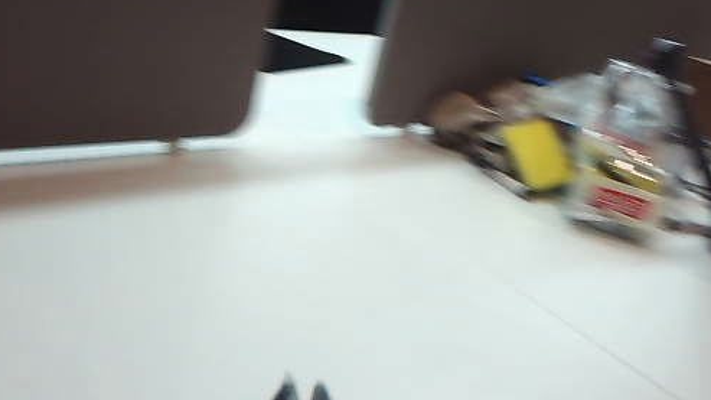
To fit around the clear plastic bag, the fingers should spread 123 millimeters.
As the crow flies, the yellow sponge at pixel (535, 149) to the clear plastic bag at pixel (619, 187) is 141 millimeters.
